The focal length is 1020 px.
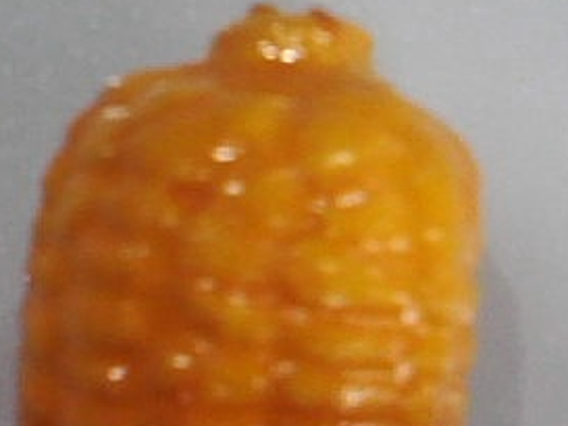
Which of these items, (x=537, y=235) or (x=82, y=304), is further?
(x=537, y=235)

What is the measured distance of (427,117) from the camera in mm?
90

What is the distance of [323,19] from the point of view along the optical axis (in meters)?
0.093

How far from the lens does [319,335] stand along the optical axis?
8.0 cm

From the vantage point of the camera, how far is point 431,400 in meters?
0.086

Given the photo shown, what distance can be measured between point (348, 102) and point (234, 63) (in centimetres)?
1.1

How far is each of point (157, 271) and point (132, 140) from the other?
0.011 m

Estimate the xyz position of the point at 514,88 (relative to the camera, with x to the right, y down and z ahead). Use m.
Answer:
(0.028, -0.015, 0.130)

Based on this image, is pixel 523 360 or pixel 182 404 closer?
pixel 182 404

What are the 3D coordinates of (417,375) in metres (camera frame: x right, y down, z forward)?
(0.011, 0.013, 0.084)

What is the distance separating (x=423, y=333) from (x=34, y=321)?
33 millimetres

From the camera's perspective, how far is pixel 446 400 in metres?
0.088

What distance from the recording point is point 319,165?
8.2cm

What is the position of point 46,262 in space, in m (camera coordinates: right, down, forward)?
(-0.020, 0.004, 0.086)

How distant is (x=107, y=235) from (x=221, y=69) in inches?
0.70

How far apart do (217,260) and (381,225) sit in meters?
0.014

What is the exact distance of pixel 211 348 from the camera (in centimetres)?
7.9

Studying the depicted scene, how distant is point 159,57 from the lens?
5.00 inches

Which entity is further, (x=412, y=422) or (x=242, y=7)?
(x=242, y=7)

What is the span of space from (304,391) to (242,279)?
10mm

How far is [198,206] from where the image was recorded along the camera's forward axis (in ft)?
0.263
